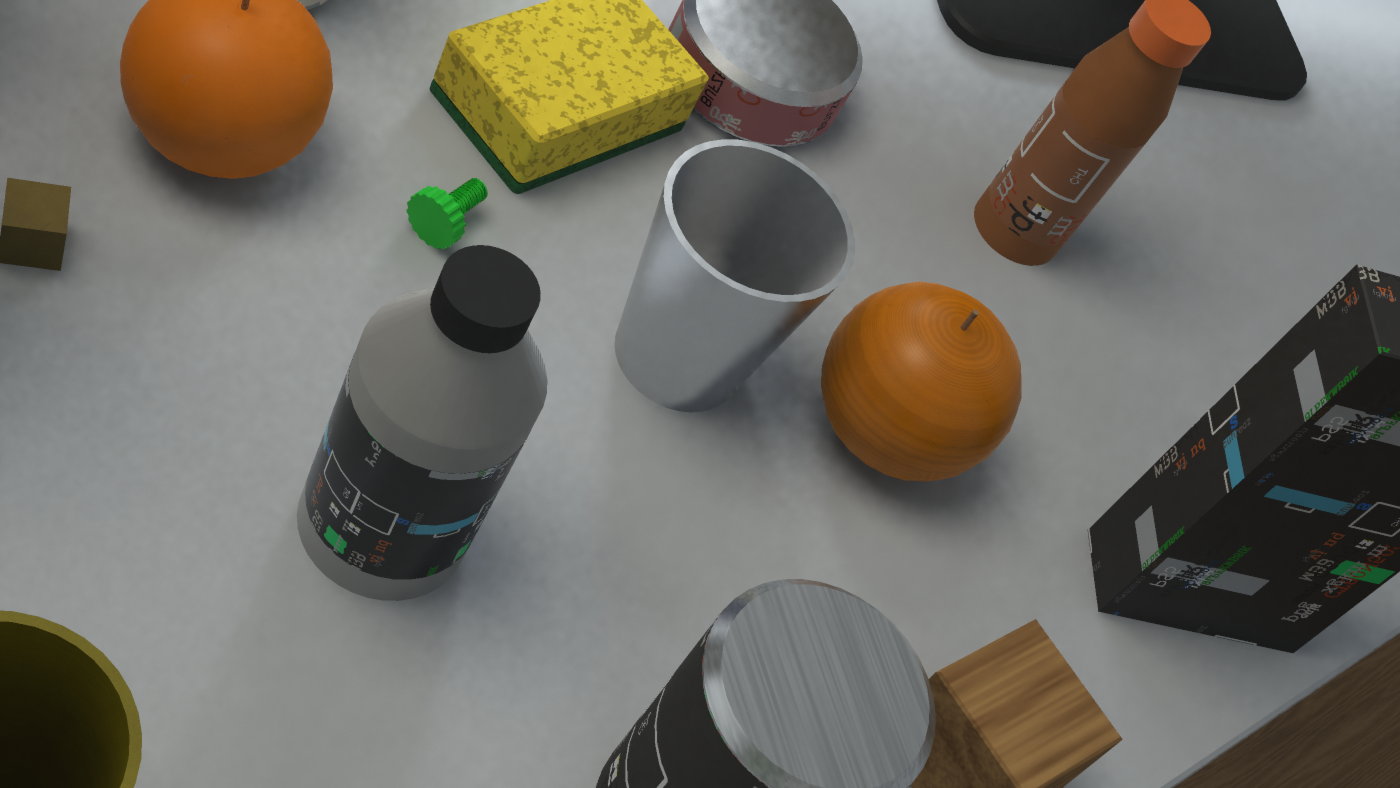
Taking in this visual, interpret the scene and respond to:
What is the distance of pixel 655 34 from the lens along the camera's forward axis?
2.623 feet

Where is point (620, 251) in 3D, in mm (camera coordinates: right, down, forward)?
(-32, -58, 770)

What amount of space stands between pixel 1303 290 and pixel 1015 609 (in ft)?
0.918

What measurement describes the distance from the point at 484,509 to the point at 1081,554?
0.891 feet

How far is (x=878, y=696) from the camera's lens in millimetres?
555

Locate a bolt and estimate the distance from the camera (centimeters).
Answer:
[443, 212], 71.9 centimeters

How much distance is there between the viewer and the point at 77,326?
0.658 metres

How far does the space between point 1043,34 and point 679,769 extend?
51.2 centimetres

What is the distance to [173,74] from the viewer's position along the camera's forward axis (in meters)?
0.665

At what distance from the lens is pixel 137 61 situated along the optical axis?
672mm

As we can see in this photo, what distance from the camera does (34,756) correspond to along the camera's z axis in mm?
529

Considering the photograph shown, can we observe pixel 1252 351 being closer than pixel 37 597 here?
No

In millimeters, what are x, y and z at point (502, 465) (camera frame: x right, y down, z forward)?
(-62, 22, 591)

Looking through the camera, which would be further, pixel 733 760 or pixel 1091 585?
pixel 1091 585

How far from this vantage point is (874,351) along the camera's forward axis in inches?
27.87

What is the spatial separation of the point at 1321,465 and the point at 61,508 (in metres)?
0.430

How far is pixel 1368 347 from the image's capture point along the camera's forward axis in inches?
24.55

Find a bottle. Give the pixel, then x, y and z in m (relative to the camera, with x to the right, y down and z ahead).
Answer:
[1090, 133], at (0.163, -0.109, 0.791)

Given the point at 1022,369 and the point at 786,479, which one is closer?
the point at 786,479
